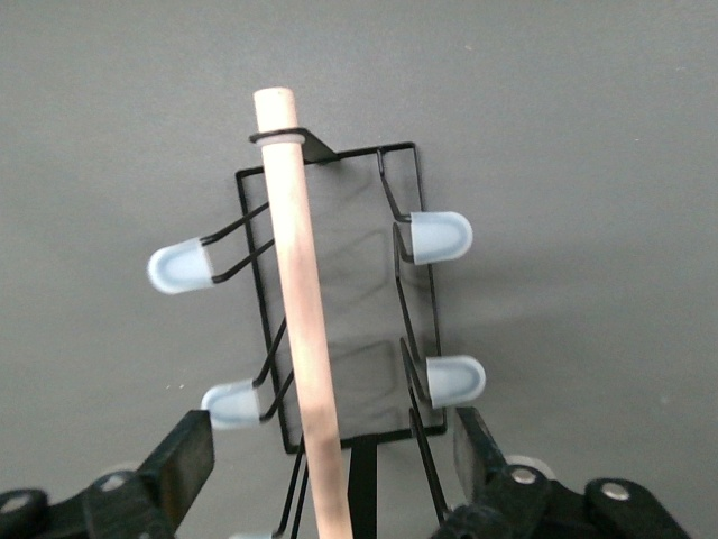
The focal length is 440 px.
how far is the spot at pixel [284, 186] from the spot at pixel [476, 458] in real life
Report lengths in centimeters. 10.4cm
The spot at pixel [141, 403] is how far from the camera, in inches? 13.7in
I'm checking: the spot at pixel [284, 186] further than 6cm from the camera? yep
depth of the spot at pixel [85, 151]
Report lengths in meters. 0.315m
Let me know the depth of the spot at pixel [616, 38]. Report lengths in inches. 11.7in
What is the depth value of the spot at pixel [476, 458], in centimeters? 12.3cm
